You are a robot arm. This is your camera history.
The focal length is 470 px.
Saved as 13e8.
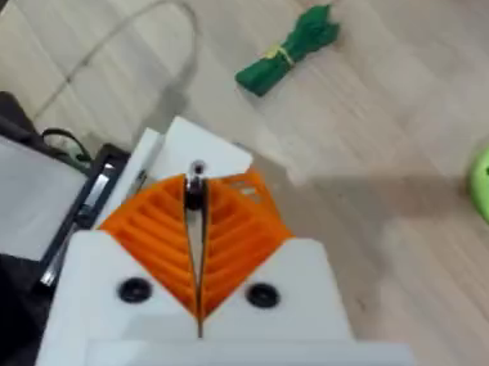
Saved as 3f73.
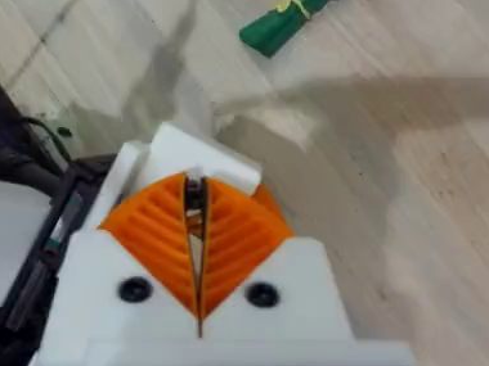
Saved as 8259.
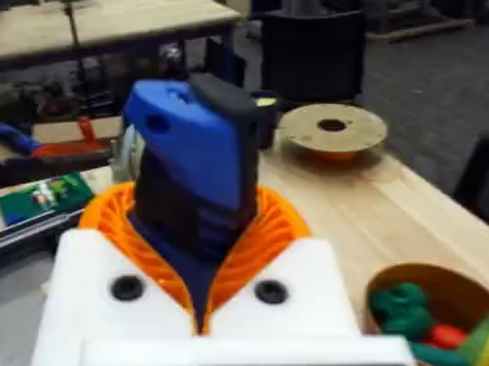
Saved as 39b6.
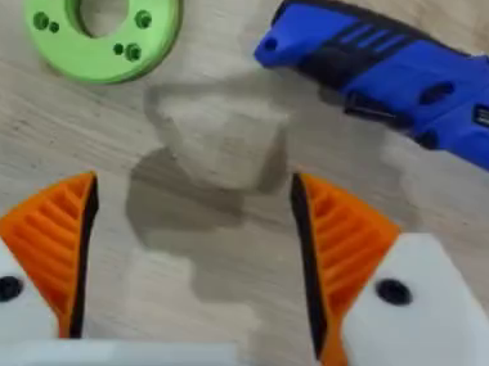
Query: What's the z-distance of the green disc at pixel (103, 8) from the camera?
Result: 10.7 inches
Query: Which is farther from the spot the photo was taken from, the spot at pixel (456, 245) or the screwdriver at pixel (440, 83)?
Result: the spot at pixel (456, 245)
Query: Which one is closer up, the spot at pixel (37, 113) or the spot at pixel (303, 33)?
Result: the spot at pixel (303, 33)
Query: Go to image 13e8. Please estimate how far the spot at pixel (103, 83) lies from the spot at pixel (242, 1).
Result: 6.3 inches
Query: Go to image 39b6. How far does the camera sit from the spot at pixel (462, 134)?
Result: 9.4 inches
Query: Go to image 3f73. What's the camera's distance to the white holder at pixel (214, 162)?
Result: 8.4 inches
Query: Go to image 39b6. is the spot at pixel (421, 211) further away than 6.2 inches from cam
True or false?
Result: true
